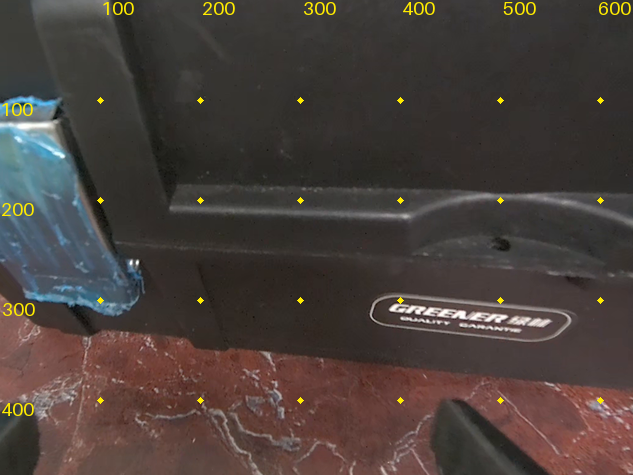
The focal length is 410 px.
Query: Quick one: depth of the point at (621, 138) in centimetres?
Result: About 9.4 cm.
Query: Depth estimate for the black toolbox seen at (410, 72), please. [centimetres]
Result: About 8.3 cm.
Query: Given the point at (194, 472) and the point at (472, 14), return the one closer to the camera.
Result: The point at (472, 14).
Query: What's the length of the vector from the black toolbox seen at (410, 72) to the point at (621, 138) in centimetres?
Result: About 4.4 cm.
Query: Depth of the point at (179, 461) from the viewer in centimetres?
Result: About 17.3 cm.
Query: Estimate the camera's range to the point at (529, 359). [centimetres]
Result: About 17.8 cm.
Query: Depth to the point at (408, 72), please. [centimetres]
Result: About 8.3 cm.
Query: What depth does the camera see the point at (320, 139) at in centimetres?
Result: About 9.5 cm.
